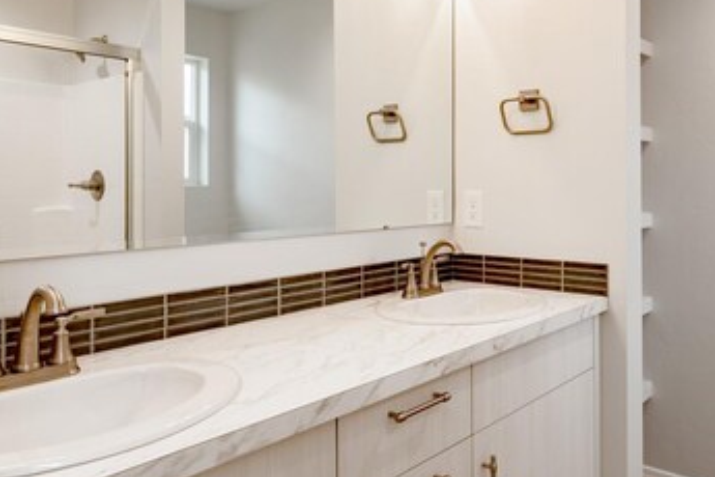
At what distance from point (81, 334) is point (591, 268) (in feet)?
4.22

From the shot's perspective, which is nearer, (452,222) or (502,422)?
(502,422)

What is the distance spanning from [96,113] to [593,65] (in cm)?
128

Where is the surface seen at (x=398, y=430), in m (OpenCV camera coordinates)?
(0.08, 0.35, 1.19)

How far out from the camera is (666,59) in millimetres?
2266

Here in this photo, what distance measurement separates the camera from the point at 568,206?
1815mm

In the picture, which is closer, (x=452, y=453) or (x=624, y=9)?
(x=452, y=453)

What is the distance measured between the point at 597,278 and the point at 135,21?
1.35m

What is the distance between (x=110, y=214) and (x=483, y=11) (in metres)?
1.28

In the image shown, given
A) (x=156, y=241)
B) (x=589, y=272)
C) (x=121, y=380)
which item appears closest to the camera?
(x=121, y=380)

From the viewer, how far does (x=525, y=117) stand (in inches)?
75.1

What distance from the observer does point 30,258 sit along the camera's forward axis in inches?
51.3

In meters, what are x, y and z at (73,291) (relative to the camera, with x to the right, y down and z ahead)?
(-0.54, 0.10, 1.36)

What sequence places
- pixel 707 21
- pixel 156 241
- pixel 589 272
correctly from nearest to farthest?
pixel 156 241 < pixel 589 272 < pixel 707 21

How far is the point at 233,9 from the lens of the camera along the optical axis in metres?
1.57

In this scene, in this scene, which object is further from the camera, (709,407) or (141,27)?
(709,407)

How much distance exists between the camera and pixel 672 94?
2268 mm

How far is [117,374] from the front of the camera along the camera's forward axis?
1.23 meters

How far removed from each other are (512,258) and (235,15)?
1086 mm

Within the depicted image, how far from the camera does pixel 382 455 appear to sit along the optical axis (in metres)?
1.16

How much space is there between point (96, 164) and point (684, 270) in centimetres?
204

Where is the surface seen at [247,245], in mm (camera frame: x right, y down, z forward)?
(-260, 12, 1637)

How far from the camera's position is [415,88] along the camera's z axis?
2.02m
